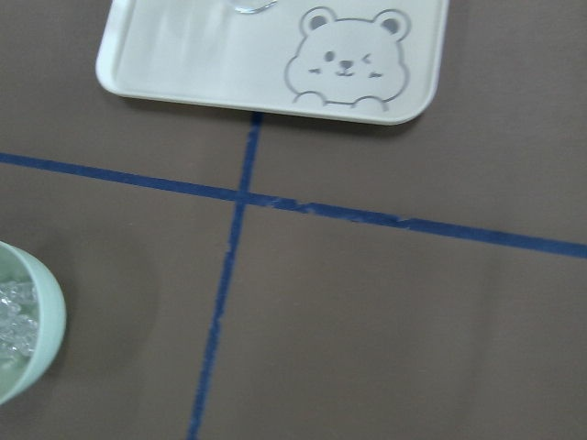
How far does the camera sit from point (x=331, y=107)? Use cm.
Roughly 35.1 centimetres from the viewpoint.
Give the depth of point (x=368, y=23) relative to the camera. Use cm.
I'd estimate 35.9 centimetres.
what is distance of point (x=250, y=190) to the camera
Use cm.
Roughly 36.0 centimetres.
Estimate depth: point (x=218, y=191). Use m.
That's 0.366 metres.
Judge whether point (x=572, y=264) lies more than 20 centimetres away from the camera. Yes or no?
yes
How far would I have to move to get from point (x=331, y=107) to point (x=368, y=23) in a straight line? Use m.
Close to 0.081 metres.
